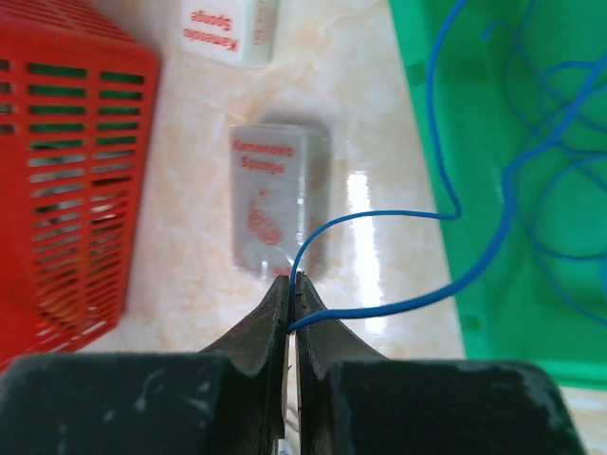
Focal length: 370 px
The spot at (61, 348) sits 44.0 cm from the camera.
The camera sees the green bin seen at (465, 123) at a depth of 13.5 cm.
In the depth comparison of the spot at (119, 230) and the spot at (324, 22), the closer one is the spot at (324, 22).
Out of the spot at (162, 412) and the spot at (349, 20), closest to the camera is the spot at (162, 412).
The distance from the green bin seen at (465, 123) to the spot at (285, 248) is 14.9 cm.
